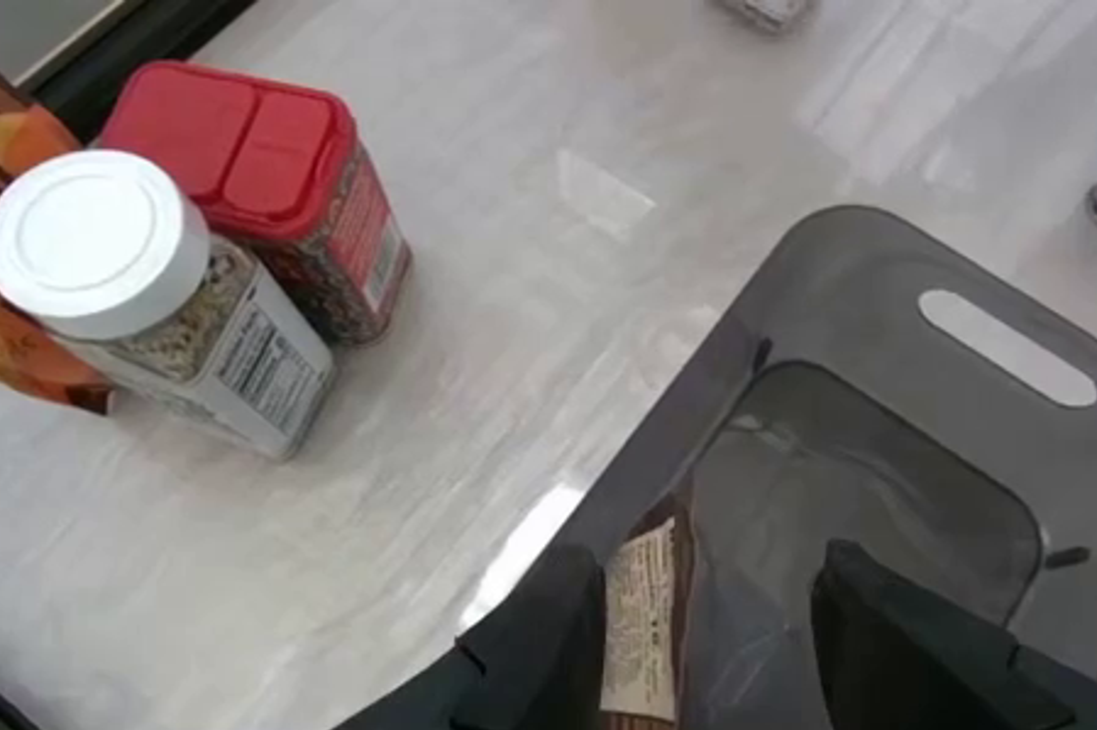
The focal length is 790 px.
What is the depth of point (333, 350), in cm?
29.3
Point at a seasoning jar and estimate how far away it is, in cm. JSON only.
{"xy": [150, 294], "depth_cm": 18.3}
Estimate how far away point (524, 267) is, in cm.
30.5
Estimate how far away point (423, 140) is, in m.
0.32
